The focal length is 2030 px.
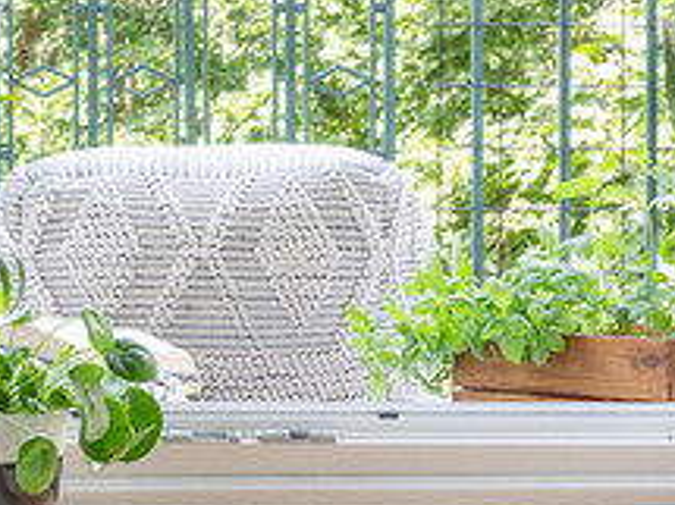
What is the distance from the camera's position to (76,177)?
11.4 ft

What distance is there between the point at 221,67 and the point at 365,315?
2752 mm

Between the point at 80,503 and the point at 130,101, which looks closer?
the point at 80,503

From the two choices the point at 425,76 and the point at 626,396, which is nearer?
the point at 626,396

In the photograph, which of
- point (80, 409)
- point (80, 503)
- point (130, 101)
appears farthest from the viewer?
point (130, 101)

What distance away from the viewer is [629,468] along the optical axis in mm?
2759

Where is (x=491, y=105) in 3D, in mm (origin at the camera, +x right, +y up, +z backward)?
(461, 446, -6207)

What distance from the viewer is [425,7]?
6.41m

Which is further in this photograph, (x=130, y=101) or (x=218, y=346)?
(x=130, y=101)

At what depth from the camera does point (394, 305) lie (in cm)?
373

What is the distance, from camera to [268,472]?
8.86ft

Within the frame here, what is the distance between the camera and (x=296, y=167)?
3.48m

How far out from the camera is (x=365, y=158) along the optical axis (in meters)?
3.56

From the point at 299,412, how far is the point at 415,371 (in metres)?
1.06

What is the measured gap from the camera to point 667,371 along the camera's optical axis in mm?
3555

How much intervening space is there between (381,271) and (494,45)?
260 centimetres

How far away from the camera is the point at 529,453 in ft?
8.96

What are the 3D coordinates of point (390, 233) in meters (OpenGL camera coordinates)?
(0.09, 0.03, -3.63)

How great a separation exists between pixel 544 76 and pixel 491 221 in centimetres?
46

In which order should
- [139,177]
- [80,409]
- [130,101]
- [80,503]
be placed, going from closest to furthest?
[80,409] < [80,503] < [139,177] < [130,101]

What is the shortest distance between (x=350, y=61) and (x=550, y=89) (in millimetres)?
777

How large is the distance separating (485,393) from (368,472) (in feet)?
3.11

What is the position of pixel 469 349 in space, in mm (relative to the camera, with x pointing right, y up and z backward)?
(234, -174, -3669)
